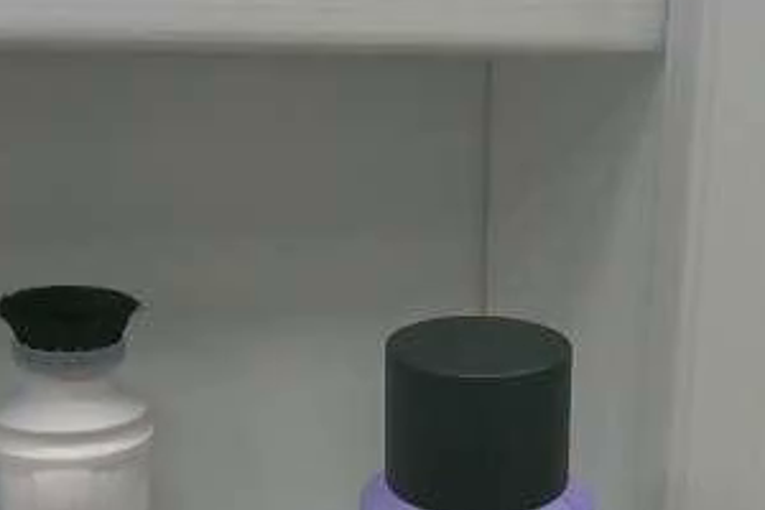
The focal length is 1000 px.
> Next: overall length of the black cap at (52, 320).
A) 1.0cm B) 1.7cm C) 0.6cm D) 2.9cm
D) 2.9cm
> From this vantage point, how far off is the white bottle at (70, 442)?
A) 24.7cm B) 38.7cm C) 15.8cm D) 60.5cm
A) 24.7cm
